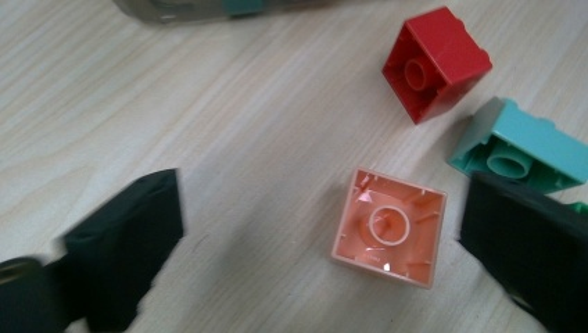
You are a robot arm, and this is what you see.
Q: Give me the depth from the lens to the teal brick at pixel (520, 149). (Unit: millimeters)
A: 99 mm
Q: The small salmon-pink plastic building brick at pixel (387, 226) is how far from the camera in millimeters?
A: 113 mm
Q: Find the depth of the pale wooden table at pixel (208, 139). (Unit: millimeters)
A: 133 mm
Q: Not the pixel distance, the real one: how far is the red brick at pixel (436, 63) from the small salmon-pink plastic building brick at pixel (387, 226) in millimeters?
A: 63 mm
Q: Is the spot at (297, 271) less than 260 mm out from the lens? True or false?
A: true
